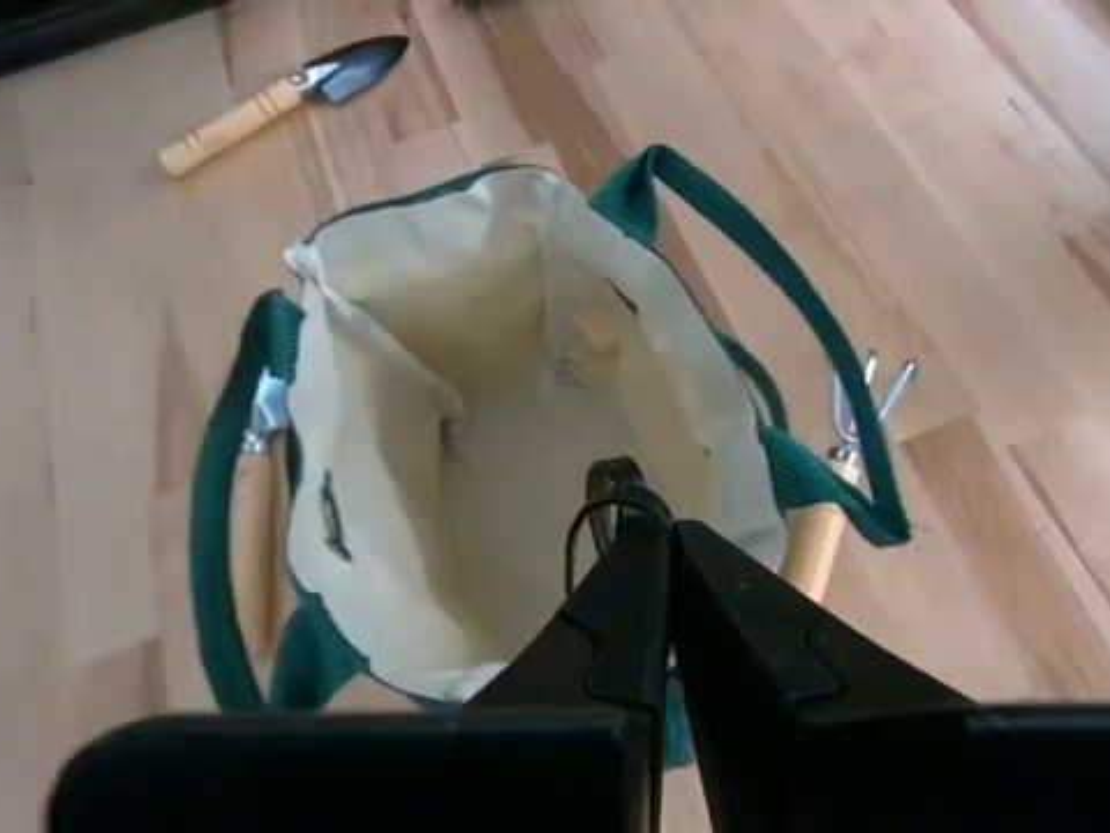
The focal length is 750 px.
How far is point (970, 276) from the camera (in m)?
0.389
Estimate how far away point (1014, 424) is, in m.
0.354
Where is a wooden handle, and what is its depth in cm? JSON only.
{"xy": [246, 119], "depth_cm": 46.6}
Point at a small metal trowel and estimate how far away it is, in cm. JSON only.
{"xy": [348, 70], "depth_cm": 48.3}
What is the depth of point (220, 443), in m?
0.237
